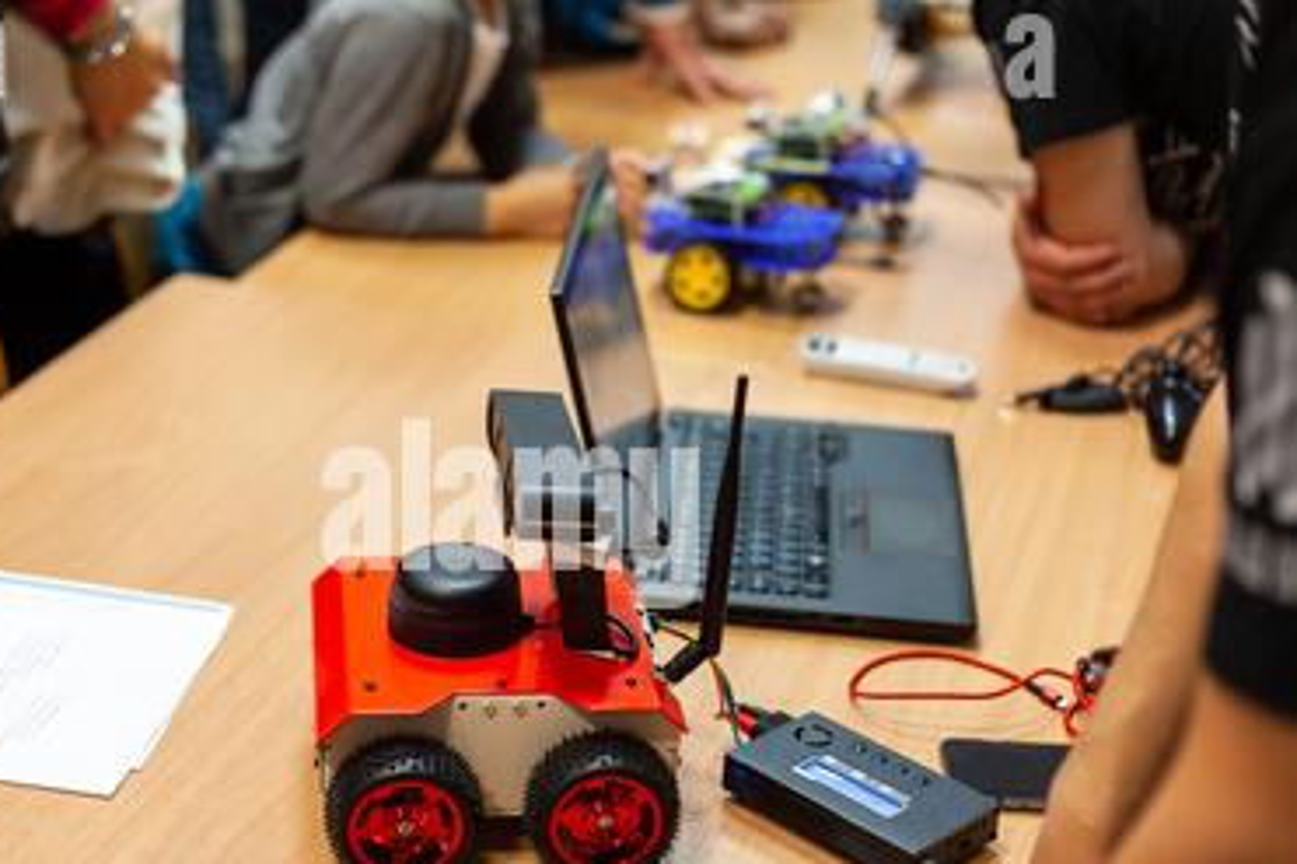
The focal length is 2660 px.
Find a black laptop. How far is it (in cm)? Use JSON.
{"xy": [795, 477], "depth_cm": 209.9}
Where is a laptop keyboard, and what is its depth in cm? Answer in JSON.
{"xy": [767, 508], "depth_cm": 205.2}
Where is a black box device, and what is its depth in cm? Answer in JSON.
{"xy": [861, 799], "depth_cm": 171.5}
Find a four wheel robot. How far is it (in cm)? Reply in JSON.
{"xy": [508, 683], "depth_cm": 164.7}
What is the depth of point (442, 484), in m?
2.111
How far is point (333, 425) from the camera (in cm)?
220.7
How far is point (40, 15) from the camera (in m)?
2.411
